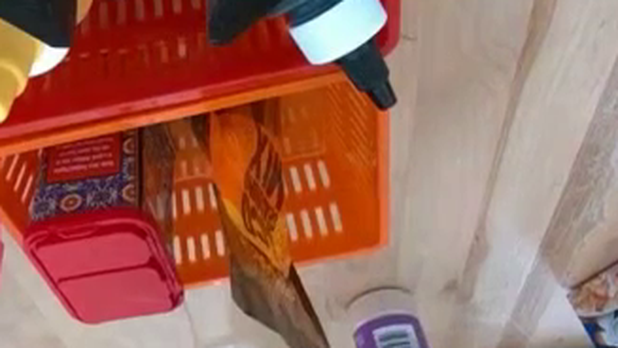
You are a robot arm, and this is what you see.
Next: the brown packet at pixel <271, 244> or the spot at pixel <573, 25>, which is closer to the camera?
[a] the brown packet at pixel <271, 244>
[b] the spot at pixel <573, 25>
a

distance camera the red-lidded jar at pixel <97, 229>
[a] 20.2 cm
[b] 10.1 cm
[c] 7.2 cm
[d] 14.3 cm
a

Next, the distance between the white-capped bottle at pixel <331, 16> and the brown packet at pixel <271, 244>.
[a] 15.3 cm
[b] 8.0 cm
b

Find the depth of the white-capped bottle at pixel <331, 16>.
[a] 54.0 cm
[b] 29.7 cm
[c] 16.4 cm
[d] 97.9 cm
c

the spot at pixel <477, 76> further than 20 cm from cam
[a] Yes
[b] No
a

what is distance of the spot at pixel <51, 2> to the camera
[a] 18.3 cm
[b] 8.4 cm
b

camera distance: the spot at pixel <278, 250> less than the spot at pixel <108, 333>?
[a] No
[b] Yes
b

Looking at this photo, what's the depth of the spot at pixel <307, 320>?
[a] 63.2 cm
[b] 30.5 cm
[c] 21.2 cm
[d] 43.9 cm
c

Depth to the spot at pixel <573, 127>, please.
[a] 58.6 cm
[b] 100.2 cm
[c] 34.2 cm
c

